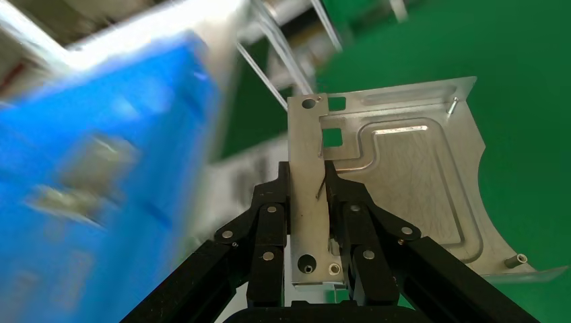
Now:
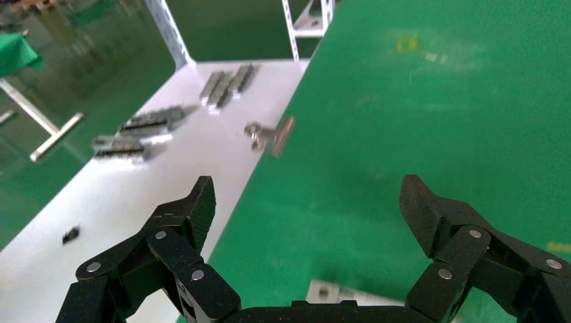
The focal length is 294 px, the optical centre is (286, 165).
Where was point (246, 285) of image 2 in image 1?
out of view
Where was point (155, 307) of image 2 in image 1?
out of view
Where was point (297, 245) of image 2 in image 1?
out of view
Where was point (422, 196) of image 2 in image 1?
on the gripper
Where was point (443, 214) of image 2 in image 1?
on the gripper
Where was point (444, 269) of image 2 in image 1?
on the gripper
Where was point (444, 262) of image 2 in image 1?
on the gripper
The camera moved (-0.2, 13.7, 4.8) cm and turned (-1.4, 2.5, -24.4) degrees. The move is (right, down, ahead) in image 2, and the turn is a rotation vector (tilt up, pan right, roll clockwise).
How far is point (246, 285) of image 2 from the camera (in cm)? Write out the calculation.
In image 1: out of view, so can't triangulate
Estimated depth ≈ 26.5 cm
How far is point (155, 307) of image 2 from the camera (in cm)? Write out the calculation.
In image 1: out of view, so can't triangulate
Estimated depth ≈ 38.8 cm
